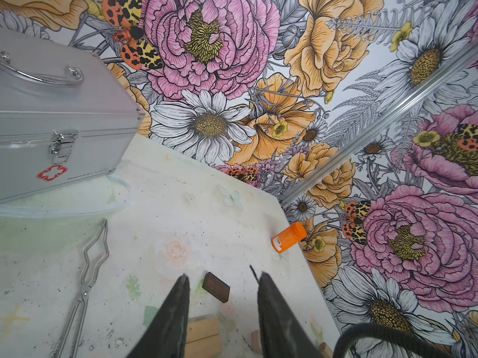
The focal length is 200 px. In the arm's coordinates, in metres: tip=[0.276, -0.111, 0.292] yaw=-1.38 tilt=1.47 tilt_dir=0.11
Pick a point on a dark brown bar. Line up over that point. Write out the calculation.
Dark brown bar: at (213, 285)
Spot straight below the gripper: below the picture
Error right in the picture ≈ 0.183 m
Error up in the picture ≈ 0.171 m
Picture right, in the arm's axes = (cos(yaw), sin(yaw)) = (cos(-1.38), sin(-1.38)) = (0.190, -0.982)
Picture up, in the arm's axes = (-sin(yaw), cos(yaw)) = (0.982, 0.190)
Move = error right × picture right + error up × picture up = 0.183 × (0.190, -0.982) + 0.171 × (0.982, 0.190) = (0.203, -0.147) m
Target = tip + move = (0.276, -0.111) + (0.203, -0.147) = (0.479, -0.258) m
Distance to move = √(0.203² + (-0.147)²) = 0.251 m
Lined up already (within 0.02 m)? 0.251 ≥ 0.02, so no
